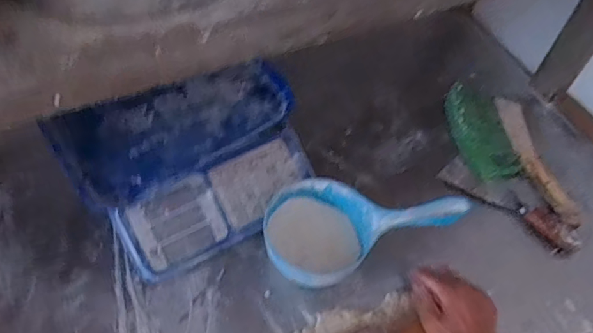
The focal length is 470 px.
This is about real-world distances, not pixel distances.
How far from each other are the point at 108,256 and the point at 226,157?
0.650 feet

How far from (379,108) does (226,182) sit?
28.3cm

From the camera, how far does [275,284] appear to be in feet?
1.953

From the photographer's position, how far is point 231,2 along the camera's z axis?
1.313 feet

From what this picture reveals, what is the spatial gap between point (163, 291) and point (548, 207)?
54.2cm

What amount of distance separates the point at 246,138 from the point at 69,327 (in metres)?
0.313

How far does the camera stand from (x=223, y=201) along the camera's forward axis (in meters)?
0.609

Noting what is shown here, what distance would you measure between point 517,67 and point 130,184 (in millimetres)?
673

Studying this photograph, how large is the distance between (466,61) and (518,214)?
0.319 meters

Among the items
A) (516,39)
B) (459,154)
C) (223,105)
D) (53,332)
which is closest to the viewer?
(53,332)

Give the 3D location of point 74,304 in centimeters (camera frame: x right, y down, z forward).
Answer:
(-27.1, 16.9, 56.9)

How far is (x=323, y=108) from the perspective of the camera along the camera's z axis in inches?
28.86

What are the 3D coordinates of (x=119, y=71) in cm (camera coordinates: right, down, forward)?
(-14.8, -8.0, 39.1)

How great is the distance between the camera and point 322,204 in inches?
24.71

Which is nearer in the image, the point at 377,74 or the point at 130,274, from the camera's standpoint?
the point at 130,274

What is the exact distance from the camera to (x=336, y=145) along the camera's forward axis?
2.402 ft

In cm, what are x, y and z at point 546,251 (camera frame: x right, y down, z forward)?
(34.2, 11.6, 63.9)

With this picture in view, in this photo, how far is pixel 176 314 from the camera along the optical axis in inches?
22.34

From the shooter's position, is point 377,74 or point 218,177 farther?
point 377,74

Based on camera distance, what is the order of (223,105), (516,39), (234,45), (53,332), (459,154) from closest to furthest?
(234,45), (53,332), (223,105), (459,154), (516,39)

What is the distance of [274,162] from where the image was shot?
0.634 metres

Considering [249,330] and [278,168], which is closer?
[249,330]

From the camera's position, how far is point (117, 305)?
0.570m
